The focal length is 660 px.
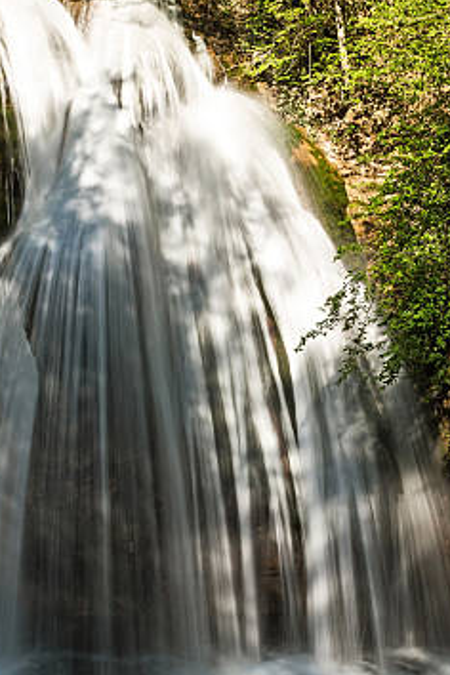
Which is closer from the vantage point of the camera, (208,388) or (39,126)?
(208,388)

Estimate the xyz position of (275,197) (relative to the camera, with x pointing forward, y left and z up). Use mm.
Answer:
(8884, -644, 1834)

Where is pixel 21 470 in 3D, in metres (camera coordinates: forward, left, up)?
(6.40, 2.03, -1.32)

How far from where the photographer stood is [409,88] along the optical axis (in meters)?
8.99

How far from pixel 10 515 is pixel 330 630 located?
3.35 metres

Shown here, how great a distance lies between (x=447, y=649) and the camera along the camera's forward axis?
6.82 metres

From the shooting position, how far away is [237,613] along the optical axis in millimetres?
6376

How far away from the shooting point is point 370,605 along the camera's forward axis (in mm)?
6717

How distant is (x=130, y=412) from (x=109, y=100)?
15.9 ft

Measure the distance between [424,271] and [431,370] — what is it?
1.68m

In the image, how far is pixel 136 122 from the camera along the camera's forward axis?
9001 millimetres

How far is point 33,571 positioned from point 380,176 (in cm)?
737

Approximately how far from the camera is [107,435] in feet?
21.1

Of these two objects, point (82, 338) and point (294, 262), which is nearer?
point (82, 338)

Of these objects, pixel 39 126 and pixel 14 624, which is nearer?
pixel 14 624

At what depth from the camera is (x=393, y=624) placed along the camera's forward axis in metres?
6.78

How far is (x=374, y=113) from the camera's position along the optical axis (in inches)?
436

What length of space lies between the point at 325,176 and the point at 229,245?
2.50 metres

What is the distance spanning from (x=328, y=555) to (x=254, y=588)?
2.77ft

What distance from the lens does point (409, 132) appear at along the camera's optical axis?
7999 millimetres

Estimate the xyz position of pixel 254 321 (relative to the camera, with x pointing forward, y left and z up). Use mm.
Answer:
(7466, -316, 174)
